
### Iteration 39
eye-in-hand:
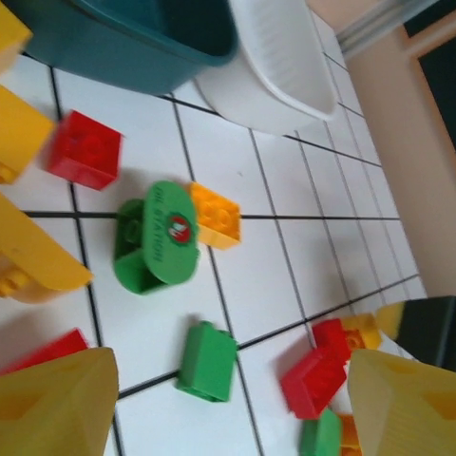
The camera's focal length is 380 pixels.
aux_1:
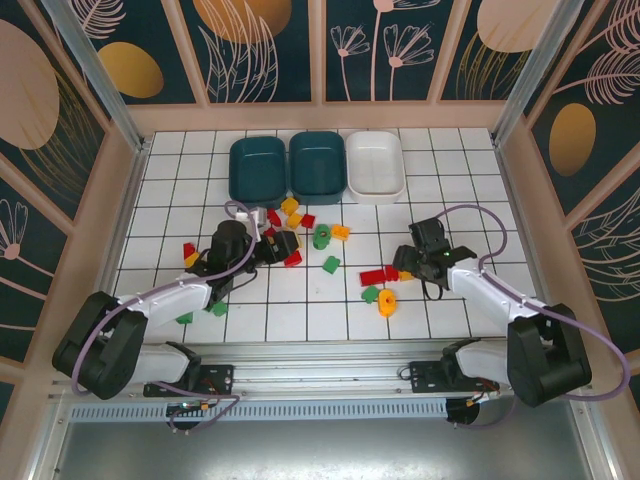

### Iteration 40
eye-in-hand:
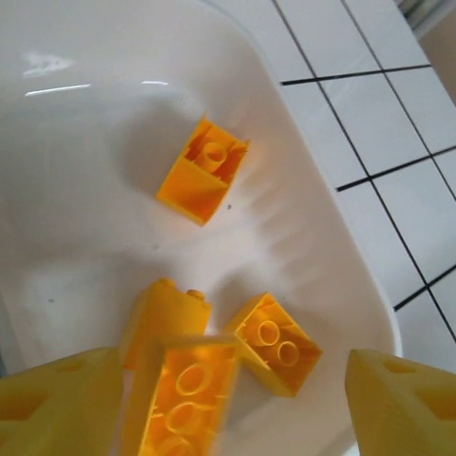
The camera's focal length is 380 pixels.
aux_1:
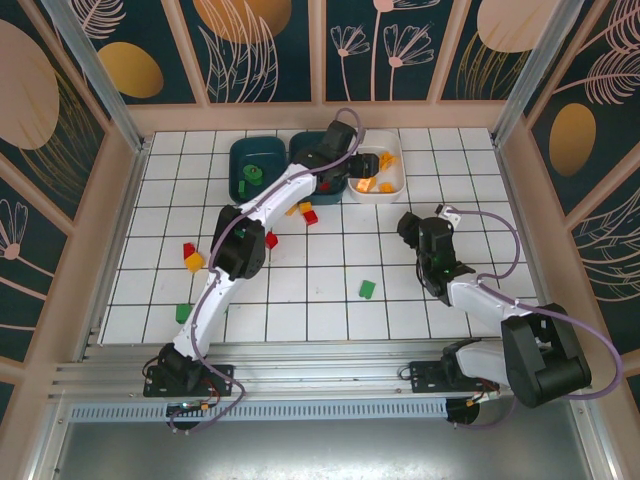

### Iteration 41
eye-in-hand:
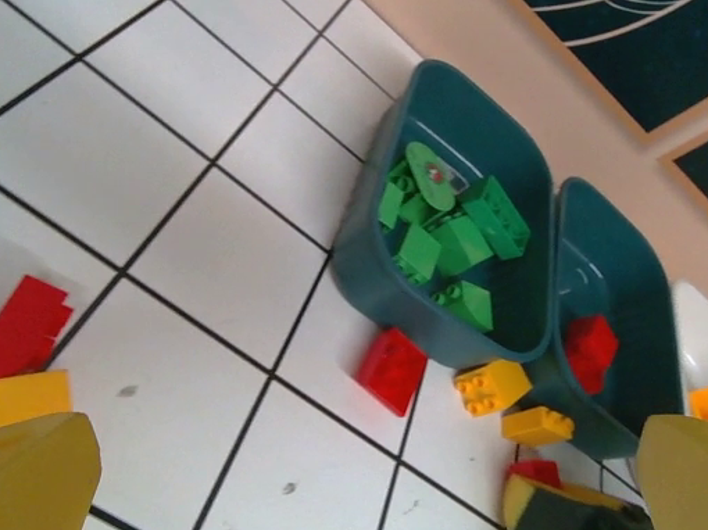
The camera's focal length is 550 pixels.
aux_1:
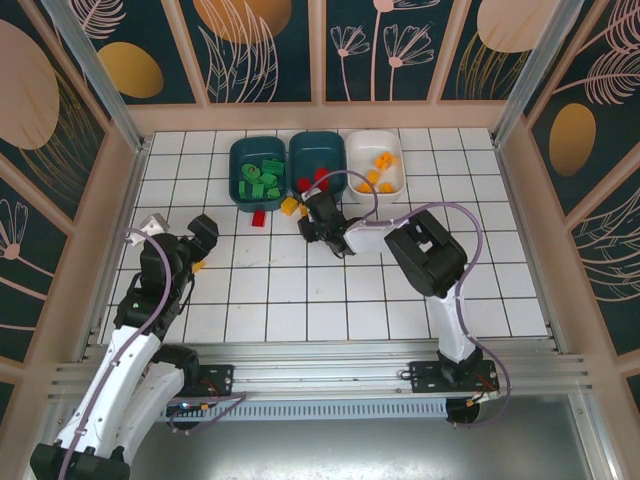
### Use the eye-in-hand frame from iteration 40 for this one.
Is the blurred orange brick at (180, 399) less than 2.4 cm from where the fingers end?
no

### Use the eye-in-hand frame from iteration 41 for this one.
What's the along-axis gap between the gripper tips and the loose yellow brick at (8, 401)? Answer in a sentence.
Projected onto the approach axis, the distance from the fingertips to the loose yellow brick at (8, 401) comes to 8.9 cm.

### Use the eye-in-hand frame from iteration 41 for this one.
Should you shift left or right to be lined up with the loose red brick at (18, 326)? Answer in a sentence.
To grasp the loose red brick at (18, 326), the jaws have to slide left.

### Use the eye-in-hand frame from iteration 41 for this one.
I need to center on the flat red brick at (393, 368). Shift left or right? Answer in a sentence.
Compared with the jaws, the flat red brick at (393, 368) is off to the right.

